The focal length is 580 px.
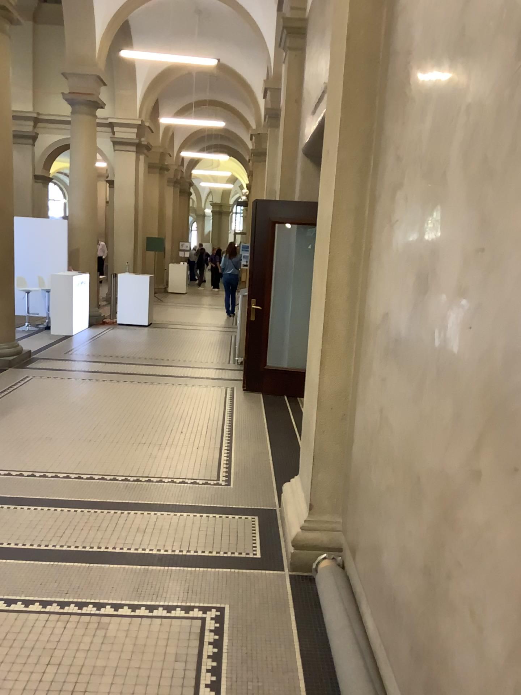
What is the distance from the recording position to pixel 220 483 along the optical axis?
13.2 feet

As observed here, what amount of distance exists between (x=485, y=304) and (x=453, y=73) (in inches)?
30.4

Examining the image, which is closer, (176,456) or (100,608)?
(100,608)

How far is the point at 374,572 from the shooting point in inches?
90.3

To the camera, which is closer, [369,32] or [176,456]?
[369,32]

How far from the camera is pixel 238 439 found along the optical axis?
4.86 metres

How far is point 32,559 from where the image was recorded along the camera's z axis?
2.92 metres

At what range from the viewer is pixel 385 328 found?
2354 mm

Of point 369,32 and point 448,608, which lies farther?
point 369,32

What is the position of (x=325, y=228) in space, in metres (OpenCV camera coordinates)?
(0.33, -0.60, 2.93)

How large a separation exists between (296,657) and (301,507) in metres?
0.93

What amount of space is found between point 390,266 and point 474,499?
44.5 inches

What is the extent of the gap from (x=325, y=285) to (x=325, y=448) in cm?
87

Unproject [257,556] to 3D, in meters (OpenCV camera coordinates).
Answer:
(-0.02, 1.14, 3.11)

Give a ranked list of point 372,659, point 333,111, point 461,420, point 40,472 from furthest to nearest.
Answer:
point 40,472 → point 333,111 → point 372,659 → point 461,420

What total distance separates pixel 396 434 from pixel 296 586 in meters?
1.20

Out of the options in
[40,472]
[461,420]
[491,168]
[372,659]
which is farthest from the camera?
[40,472]

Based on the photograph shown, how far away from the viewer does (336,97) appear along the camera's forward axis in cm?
282

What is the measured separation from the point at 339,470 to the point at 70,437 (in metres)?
2.56

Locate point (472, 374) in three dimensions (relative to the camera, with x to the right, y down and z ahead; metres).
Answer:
(0.54, 0.08, 1.49)

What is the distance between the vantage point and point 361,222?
2.80 metres

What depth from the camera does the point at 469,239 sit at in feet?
5.08

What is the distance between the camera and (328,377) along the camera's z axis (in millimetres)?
3094
